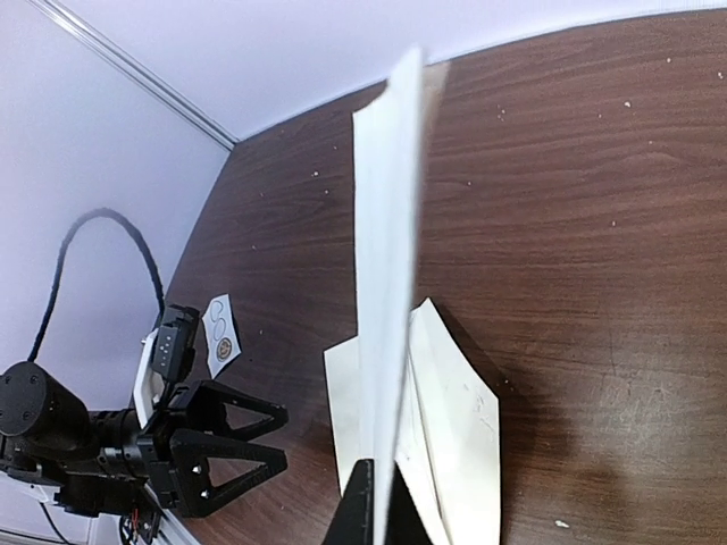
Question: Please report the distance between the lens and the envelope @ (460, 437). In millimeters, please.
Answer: 262mm

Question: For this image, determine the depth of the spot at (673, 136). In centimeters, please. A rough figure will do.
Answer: 25cm

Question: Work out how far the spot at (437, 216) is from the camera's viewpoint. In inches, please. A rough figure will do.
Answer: 15in

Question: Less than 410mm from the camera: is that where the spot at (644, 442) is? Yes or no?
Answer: yes

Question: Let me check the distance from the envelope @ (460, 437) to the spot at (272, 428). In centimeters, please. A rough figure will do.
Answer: 16cm

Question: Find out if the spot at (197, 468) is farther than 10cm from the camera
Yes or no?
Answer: yes

